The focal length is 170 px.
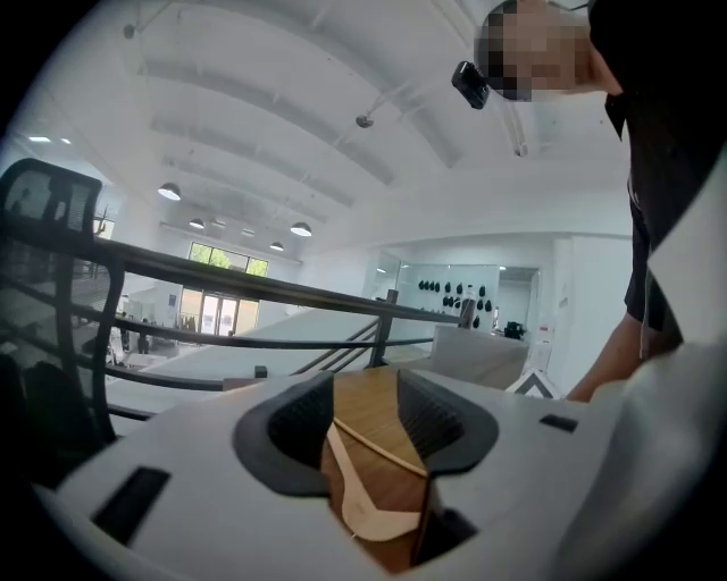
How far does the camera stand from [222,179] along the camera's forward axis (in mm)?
3351

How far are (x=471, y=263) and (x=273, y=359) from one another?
14.552 ft

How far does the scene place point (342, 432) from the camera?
0.958 ft

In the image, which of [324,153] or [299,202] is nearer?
[324,153]

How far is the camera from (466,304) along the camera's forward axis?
2.01 metres

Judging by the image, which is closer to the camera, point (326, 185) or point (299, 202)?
point (326, 185)

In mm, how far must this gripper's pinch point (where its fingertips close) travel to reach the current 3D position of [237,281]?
536

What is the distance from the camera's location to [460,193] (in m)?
2.26

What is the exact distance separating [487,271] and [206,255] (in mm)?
9148

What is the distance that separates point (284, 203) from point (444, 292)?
5168 millimetres

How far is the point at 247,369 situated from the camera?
5.693 ft

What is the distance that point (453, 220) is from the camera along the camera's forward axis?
2304 mm

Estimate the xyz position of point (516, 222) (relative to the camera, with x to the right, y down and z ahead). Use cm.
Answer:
(188.3, -78.4, 162.1)

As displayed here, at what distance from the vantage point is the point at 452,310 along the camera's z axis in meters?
3.89

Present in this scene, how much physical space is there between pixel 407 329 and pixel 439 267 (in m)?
1.95

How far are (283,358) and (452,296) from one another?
12.640 ft

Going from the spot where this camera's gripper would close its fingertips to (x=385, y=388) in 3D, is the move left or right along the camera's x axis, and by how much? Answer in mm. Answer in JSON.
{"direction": "right", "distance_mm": 66}

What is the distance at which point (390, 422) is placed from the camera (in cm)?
34.8

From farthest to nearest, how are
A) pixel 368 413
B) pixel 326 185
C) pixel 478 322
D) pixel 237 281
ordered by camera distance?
pixel 326 185 > pixel 478 322 > pixel 237 281 > pixel 368 413

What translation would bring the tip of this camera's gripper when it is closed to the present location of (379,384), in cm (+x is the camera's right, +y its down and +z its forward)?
(4.9, 29.3, 44.2)

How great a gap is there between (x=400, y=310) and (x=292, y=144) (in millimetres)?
3758

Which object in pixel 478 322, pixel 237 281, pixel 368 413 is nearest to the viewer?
pixel 368 413

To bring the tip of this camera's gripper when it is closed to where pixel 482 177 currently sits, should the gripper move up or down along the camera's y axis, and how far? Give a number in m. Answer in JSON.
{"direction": "up", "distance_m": 1.696}

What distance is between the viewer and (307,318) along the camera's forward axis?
221.2 cm

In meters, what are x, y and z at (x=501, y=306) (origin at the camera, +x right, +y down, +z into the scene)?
(4.644, 0.702, 4.828)

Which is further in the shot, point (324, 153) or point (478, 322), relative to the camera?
point (478, 322)

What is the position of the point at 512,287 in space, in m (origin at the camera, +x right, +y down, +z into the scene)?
(4.912, 0.048, 4.579)
